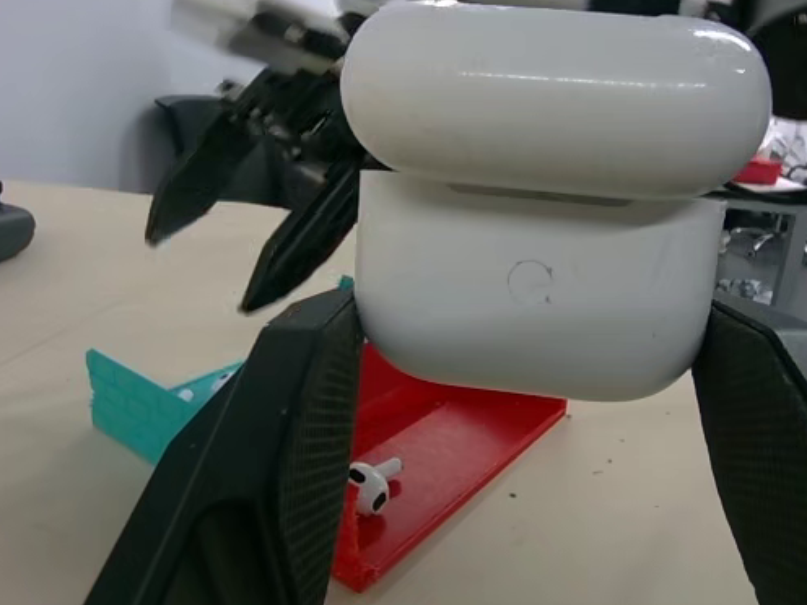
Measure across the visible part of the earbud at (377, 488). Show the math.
Actual size ≈ 1.7 cm
Opposite edges: (374, 465), (380, 512)
Size in the image = √((380 − 374)² + (512 − 465)²) = 47 px
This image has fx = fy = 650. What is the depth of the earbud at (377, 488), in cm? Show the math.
Depth = focal length × actual size / size in the image = 650 × 1.7 / 47 = 23.5 cm
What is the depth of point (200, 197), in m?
0.259
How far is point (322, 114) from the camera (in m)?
0.230
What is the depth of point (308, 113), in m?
0.229
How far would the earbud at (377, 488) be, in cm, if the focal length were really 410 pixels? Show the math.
Depth = focal length × actual size / size in the image = 410 × 1.7 / 47 = 14.8 cm
